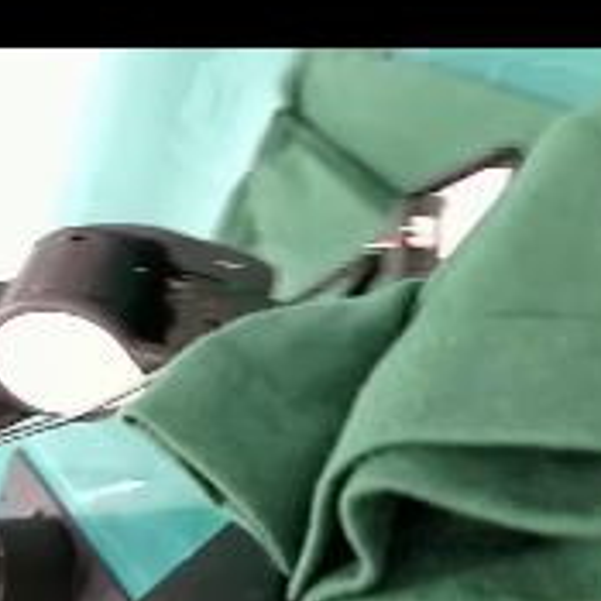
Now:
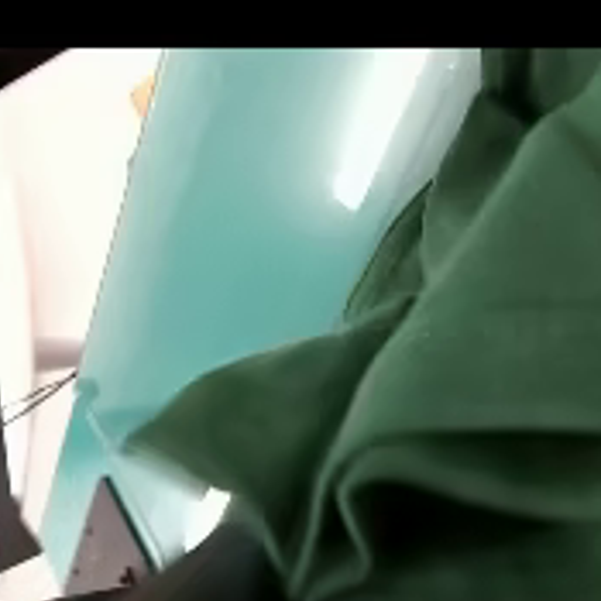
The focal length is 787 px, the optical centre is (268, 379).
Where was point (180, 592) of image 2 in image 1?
on the gripper
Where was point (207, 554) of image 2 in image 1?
on the gripper
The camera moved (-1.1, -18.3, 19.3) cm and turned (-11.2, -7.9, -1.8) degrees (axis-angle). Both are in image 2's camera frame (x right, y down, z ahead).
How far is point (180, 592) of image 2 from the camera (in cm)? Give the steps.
Match in image 1: it moves with the camera, so can't triangulate
Estimated depth ~ 11.4 cm
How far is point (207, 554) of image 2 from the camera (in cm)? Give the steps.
Match in image 1: it moves with the camera, so can't triangulate
Estimated depth ~ 12.6 cm
